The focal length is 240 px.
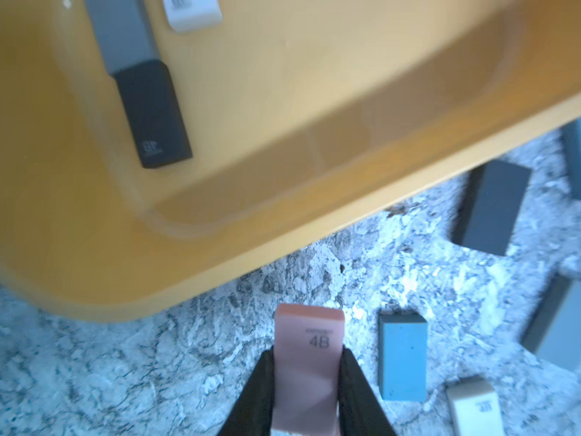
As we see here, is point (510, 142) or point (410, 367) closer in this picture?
point (510, 142)

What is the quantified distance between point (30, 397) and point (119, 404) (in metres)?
0.058

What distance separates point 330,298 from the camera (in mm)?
139

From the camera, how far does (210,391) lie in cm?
15.1

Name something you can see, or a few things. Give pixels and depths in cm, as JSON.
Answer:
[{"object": "grey eraser", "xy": [123, 33], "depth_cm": 12.1}, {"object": "black eraser", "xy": [153, 113], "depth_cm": 12.4}, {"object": "blue eraser", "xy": [403, 356], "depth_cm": 12.9}, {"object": "white eraser", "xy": [190, 15], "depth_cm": 11.8}]

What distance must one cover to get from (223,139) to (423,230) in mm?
118

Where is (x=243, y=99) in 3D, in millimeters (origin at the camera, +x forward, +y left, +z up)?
(128, 24, 57)

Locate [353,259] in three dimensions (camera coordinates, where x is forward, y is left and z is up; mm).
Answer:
(136, -36, -22)

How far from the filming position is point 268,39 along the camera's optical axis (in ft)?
0.406

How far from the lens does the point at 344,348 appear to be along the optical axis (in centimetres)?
8.7

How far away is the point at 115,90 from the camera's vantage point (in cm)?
13.2

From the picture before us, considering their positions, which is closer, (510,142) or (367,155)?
(510,142)

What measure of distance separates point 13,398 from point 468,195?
29.9 cm

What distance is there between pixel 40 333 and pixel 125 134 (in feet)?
0.422

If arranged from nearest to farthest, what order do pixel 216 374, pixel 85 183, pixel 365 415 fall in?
1. pixel 365 415
2. pixel 85 183
3. pixel 216 374

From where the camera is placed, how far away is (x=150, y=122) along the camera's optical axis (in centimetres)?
12.5

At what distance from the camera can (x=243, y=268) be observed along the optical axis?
76mm

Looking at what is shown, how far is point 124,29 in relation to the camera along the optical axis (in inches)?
4.77
